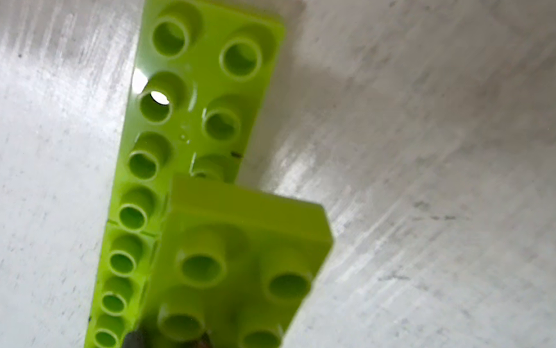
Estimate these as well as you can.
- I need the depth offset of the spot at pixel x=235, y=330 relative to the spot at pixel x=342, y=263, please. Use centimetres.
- about -4.6 centimetres
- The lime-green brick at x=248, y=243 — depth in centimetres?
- about 8.4 centimetres
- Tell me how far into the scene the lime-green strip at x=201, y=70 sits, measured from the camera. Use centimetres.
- about 10.0 centimetres
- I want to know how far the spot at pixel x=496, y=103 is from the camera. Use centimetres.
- about 11.8 centimetres
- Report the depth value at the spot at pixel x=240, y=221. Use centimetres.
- about 8.1 centimetres
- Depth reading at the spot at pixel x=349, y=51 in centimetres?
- about 10.8 centimetres
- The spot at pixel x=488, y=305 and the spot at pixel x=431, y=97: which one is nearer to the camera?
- the spot at pixel x=431, y=97
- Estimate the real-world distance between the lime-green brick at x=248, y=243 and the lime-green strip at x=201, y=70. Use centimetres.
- about 4.0 centimetres
